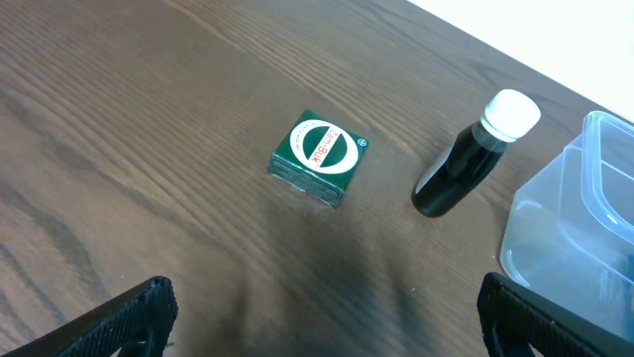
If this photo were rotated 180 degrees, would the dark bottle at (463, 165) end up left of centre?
Yes.
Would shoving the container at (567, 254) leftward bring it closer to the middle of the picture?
Yes.
